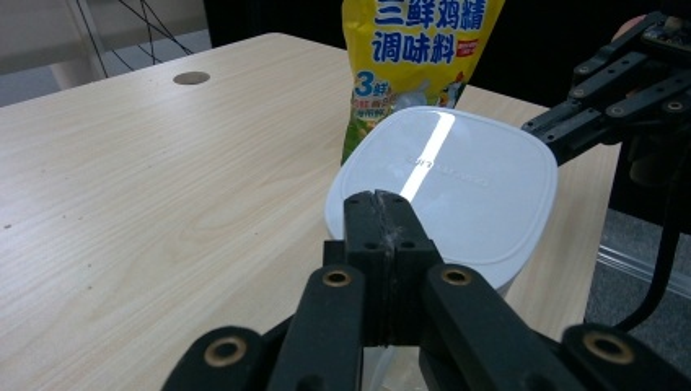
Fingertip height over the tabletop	12.0 centimeters
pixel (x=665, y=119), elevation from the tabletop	12.1 centimeters
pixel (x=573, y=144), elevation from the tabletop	10.2 centimeters
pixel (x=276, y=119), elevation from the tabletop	0.0 centimeters
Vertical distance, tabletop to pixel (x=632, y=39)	14.8 centimeters
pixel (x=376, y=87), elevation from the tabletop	8.8 centimeters
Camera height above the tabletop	19.4 centimeters
